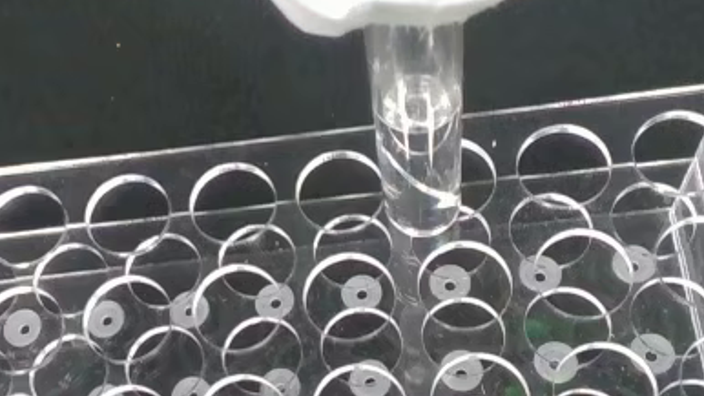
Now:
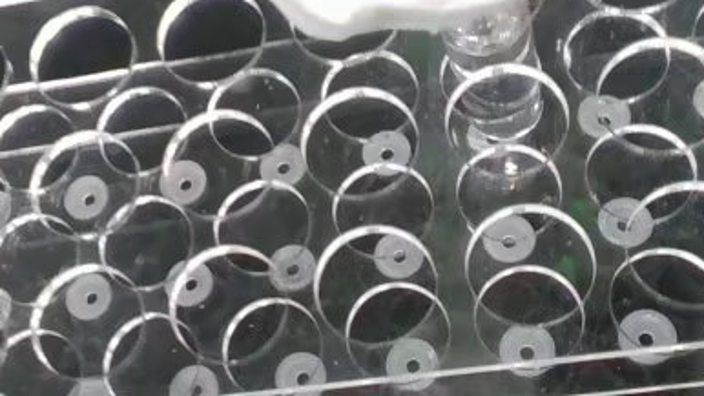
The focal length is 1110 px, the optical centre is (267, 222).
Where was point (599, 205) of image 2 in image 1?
[534, 349]
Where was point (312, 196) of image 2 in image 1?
[304, 332]
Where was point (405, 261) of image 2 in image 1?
[375, 387]
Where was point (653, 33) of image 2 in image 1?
[579, 214]
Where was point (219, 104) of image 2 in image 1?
[223, 246]
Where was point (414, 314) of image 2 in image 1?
out of view
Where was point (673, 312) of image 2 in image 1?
out of view
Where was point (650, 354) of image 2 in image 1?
out of view
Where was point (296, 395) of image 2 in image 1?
out of view
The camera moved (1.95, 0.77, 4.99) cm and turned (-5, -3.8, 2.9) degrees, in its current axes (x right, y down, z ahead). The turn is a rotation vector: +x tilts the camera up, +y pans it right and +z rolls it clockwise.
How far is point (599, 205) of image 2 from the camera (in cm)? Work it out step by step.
Match in image 1: (534, 349)
Lens distortion: small
Without the rotation = (534, 349) rotated by (5, 3.8, -2.9) degrees = (615, 237)
Disparity in y = 237 - 205 = 32 px
Pixels from centre = 237 - 222 = 15 px
Depth = (focal length · move down - pixels from centre · move ahead) / disparity = (1110 · 0.77 - 15 · 4.99) / 32 = (854.7 - 74.85) / 32 = 779.85 / 32 = 24.4 cm
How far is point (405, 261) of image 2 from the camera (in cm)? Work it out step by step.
Match in image 1: (375, 387)
Lens distortion: small
Without the rotation = (375, 387) rotated by (5, 3.8, -2.9) degrees = (454, 283)
Disparity in x = 454 - 405 = 49 px
Pixels from centre = 454 - 267 = 187 px
Depth = (focal length · move right - pixels from centre · move ahead) / disparity = (1110 · 1.95 - 187 · 4.99) / 49 = (2164.5 - 933.13) / 49 = 1231.37 / 49 = 25.1 cm
